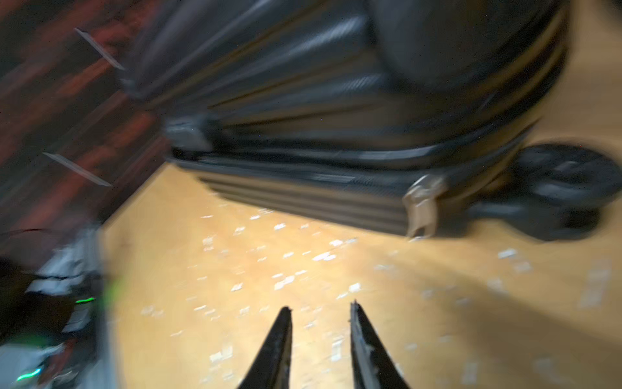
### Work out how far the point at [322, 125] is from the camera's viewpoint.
11.8 cm

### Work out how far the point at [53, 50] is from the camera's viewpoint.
47.0 cm

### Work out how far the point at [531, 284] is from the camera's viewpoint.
14.2 cm

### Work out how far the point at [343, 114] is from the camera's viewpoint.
10.4 cm

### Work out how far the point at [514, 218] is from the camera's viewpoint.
14.6 cm

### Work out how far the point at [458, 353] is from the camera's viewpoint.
13.9 cm

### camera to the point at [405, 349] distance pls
15.1 cm

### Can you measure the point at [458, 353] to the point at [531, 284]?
6.4 cm

